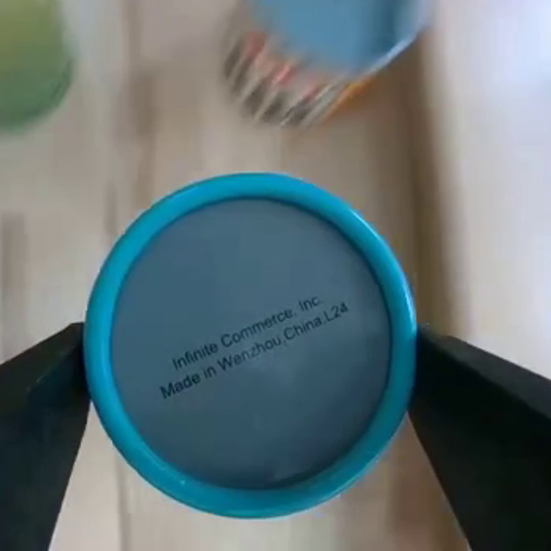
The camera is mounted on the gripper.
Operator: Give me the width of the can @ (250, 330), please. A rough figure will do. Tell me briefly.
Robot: Somewhere near 59 millimetres.
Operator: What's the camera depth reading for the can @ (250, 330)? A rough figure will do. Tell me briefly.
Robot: 95 millimetres or so.
